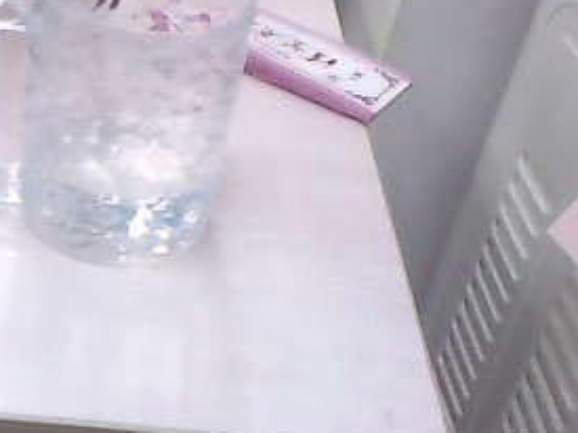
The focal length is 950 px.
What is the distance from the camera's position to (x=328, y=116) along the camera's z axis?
0.462 metres

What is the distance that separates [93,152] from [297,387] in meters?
0.106

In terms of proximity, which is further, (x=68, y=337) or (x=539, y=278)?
(x=539, y=278)

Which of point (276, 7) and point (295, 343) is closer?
point (295, 343)

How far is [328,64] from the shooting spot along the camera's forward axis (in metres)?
0.489

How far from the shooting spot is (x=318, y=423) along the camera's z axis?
31.0 centimetres

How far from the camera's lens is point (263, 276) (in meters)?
0.359

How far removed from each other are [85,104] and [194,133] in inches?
1.53

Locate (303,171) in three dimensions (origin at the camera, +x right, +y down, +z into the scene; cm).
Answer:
(0.6, -2.0, 42.0)

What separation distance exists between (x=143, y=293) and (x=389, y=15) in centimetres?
28.9

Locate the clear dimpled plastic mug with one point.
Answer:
(133, 89)

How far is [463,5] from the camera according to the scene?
0.548m

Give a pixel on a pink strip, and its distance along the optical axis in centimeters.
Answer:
[318,68], 48.1 centimeters

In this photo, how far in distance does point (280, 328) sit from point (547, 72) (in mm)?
246

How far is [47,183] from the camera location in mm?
340

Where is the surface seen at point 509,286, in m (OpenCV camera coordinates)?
(0.119, 0.037, 0.528)

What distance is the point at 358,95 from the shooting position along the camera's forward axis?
0.468 meters

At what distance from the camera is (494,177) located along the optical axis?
0.564m

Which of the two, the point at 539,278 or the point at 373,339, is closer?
the point at 373,339
